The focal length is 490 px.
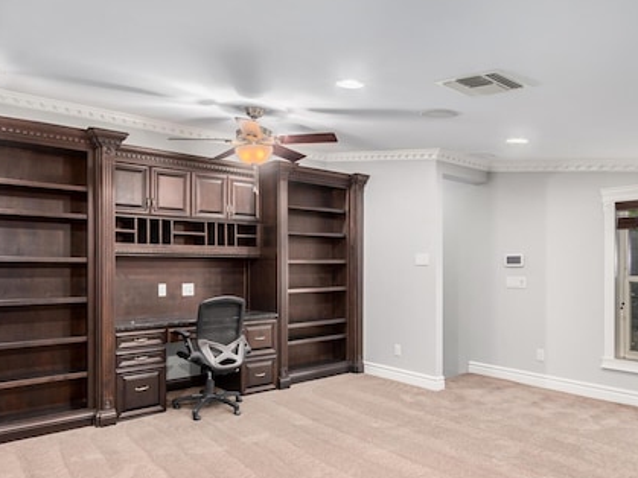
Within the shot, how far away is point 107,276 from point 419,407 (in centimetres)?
294

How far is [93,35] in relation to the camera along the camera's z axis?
261 cm

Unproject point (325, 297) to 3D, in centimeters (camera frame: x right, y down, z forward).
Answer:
(6, 71, 592)

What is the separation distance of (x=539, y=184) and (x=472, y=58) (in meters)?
3.12

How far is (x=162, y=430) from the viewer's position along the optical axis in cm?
366

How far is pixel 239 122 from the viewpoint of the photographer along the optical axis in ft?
12.4

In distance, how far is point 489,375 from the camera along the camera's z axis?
5828mm

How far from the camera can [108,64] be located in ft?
9.90

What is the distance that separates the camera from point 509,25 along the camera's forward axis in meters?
2.45

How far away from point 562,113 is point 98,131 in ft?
11.2

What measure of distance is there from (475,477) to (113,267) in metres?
2.99

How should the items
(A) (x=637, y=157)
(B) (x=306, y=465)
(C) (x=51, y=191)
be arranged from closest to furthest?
(B) (x=306, y=465), (C) (x=51, y=191), (A) (x=637, y=157)

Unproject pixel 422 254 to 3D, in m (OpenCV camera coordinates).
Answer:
(1.07, 0.18, 5.33)

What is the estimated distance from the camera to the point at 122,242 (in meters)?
4.22

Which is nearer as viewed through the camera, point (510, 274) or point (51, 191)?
point (51, 191)

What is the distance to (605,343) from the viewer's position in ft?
16.5

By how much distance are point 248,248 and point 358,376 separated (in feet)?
6.28

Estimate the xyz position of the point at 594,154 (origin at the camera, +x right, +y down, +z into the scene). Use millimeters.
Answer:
(2560, -778, 4941)

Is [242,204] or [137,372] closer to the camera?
[137,372]

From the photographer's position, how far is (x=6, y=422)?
11.1ft

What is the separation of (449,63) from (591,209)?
10.1 feet

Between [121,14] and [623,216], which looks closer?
[121,14]

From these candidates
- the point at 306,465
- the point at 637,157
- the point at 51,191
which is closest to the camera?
the point at 306,465
